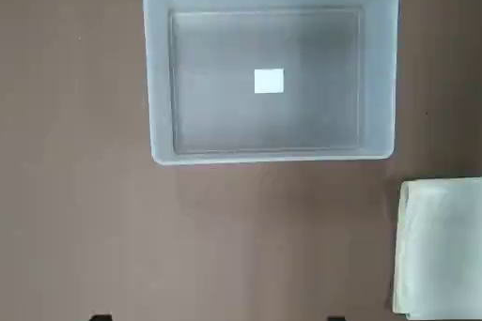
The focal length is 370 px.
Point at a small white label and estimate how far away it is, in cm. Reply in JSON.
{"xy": [268, 79], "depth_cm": 57.1}
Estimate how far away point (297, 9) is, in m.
0.555
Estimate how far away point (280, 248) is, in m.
0.609
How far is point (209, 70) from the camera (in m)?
0.569
